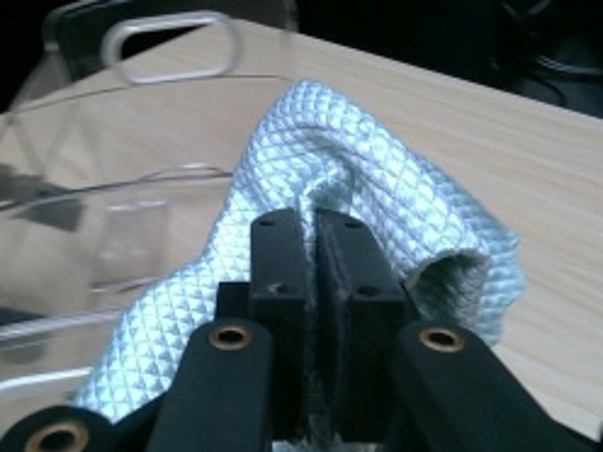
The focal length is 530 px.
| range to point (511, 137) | 0.430 m |
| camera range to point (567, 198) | 0.371 m |
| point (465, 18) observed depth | 1.457 m |
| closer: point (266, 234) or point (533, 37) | point (266, 234) |
